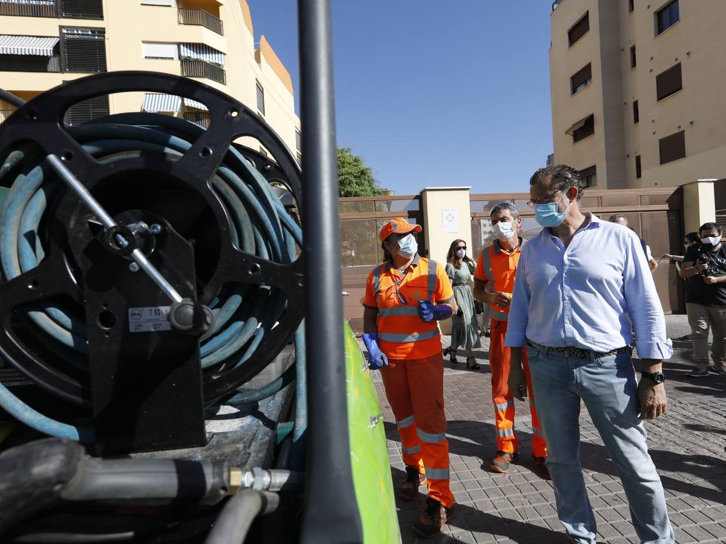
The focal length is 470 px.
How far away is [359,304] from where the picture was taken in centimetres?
1048

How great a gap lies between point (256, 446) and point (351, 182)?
33.3m

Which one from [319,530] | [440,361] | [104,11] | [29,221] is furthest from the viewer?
[104,11]

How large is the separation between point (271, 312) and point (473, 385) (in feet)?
17.8

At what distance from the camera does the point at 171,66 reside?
24809 millimetres

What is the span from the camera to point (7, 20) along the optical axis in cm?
2428

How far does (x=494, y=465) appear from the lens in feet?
12.2

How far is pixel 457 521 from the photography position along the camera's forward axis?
3.06 metres

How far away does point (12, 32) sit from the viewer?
2425cm

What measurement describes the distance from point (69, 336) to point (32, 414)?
0.71ft

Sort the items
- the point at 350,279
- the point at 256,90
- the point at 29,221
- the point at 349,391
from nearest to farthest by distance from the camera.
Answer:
the point at 29,221, the point at 349,391, the point at 350,279, the point at 256,90

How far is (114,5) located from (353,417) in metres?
29.9

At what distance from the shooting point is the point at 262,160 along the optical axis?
5.50ft

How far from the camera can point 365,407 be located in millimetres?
1740

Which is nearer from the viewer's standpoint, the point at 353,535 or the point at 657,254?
the point at 353,535

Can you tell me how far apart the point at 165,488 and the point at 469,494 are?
3039 mm

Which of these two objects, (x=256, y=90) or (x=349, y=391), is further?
(x=256, y=90)

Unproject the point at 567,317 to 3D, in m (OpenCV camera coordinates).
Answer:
(1.08, 0.24, 2.48)

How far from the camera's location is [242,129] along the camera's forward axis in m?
1.22

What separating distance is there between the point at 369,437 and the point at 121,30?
95.9 feet

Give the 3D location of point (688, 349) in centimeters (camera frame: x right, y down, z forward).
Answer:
(534, 127, 769)

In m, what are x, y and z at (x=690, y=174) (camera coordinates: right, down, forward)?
(13.62, -4.04, 19.52)
